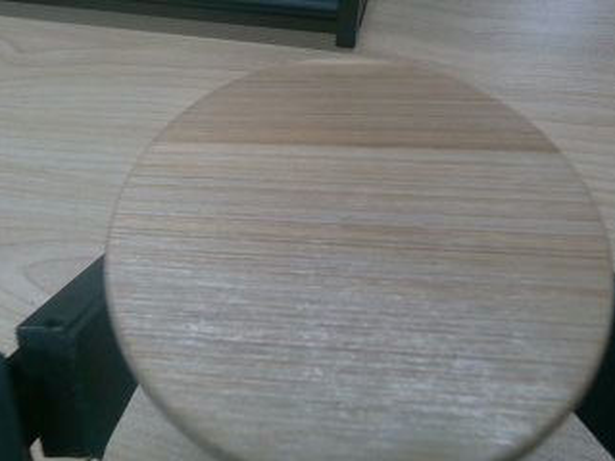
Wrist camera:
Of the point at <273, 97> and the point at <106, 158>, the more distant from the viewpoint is the point at <106, 158>.
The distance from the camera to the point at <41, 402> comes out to 0.062 meters.
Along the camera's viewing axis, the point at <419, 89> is 0.064 meters out.
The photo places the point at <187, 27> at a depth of 0.230 meters.
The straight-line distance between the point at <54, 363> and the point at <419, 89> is 0.069 meters.
